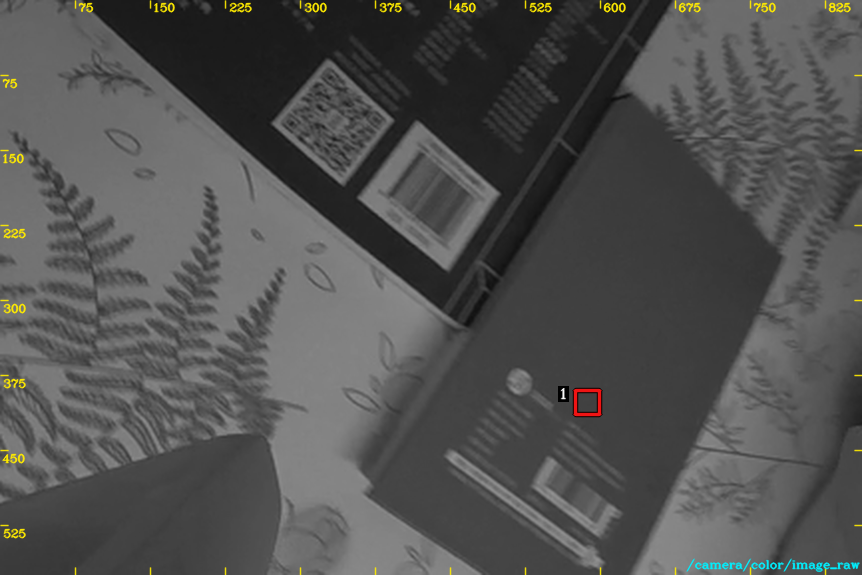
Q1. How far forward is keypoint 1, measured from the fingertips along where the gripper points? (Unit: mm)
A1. about 115 mm

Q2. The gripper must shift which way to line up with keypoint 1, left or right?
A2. right

